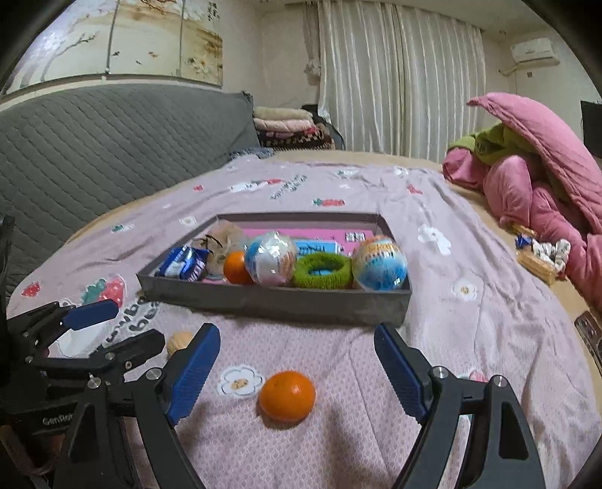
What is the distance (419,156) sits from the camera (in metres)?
2.283

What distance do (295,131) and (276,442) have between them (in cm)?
204.4

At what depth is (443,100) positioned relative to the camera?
1807 mm

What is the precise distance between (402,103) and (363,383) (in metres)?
2.923

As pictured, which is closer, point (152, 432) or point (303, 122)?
point (152, 432)

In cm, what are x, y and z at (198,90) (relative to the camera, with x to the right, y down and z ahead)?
(-61.4, -105.7, 101.6)

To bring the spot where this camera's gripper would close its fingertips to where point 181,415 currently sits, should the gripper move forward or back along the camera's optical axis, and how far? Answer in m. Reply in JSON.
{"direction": "back", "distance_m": 0.069}

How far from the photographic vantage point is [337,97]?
2131 mm

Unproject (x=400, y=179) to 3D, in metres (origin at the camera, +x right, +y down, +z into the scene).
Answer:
(0.339, -0.280, 0.686)

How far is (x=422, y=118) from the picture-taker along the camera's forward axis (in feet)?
6.633

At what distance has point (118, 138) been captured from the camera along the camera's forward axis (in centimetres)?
58.8

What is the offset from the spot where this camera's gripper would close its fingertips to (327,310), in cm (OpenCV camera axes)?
(2.4, 0.5, 6.9)

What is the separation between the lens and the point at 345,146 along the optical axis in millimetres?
2469

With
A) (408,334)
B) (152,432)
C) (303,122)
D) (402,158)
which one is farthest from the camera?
(303,122)

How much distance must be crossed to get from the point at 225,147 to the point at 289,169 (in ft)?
2.416

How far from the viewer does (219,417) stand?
12.9cm

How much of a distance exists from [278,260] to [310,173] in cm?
66.2

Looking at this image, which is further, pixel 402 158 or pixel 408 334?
pixel 402 158

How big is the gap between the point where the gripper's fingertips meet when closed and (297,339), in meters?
0.068

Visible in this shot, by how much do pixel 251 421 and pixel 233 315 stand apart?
11.0cm

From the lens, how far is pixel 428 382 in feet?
0.218

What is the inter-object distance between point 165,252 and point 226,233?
0.311ft

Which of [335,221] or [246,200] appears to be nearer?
[335,221]

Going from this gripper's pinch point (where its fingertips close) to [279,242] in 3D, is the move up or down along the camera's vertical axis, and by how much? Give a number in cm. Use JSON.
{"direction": "up", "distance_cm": 5.4}

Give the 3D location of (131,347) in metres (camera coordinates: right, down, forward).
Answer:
(-0.104, 0.052, 0.109)

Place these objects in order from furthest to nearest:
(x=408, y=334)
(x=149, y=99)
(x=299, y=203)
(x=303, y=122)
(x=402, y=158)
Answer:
(x=303, y=122), (x=402, y=158), (x=149, y=99), (x=299, y=203), (x=408, y=334)

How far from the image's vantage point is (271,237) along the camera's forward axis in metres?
0.200
